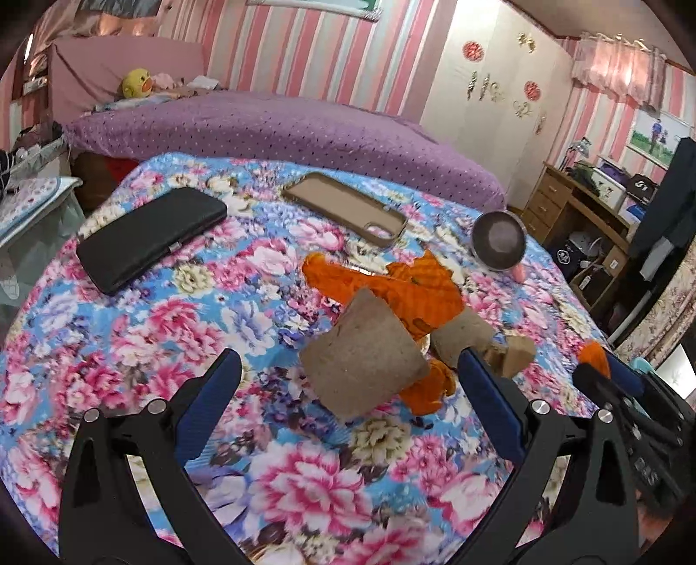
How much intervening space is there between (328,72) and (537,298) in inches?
109.89

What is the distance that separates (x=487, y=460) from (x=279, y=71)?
3008 millimetres

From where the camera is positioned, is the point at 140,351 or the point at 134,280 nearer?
the point at 140,351

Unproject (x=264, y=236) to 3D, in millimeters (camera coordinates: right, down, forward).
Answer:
(-78, -38, 244)

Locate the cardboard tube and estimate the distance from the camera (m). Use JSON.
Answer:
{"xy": [363, 363], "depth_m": 0.121}

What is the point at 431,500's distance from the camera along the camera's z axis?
4.16 inches

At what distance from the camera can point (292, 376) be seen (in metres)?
0.153

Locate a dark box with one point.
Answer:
(640,187)

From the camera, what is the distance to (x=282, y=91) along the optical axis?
7.212 feet

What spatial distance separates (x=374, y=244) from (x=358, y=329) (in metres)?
0.170

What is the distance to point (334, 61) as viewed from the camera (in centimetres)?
204.0

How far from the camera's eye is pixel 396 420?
14.4 centimetres

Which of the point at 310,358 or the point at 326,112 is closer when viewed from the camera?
the point at 310,358

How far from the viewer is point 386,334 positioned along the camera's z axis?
4.81 inches

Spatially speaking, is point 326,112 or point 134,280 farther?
point 326,112

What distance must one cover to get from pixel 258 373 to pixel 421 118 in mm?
2393

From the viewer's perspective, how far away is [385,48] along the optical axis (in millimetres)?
1946

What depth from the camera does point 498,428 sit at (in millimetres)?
68

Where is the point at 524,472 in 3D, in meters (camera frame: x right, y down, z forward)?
(0.042, 0.047, 0.040)
